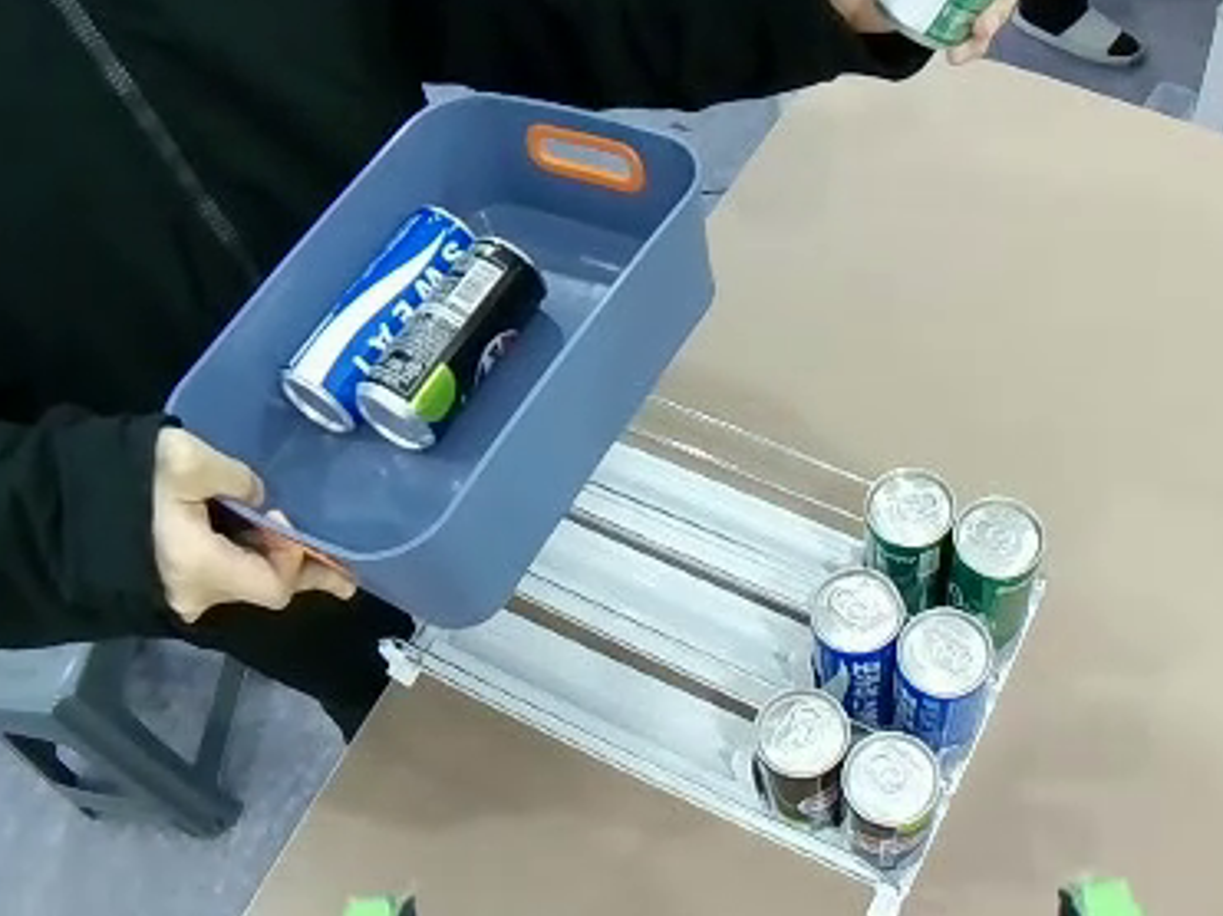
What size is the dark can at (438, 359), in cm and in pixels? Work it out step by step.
Real size ≈ 12.4 cm
Edge pixels: (380, 433), (524, 253)
Size in pixels = √((524 − 380)² + (433 − 253)²) = 231 px
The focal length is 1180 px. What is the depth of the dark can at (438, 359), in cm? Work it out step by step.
Depth = focal length × real size / size in pixels = 1180 × 12.4 / 231 = 63.3 cm
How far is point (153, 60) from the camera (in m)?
0.55
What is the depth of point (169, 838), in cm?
167.5
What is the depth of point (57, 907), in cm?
161.8
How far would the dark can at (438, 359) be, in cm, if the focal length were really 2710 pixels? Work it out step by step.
Depth = focal length × real size / size in pixels = 2710 × 12.4 / 231 = 145.5 cm
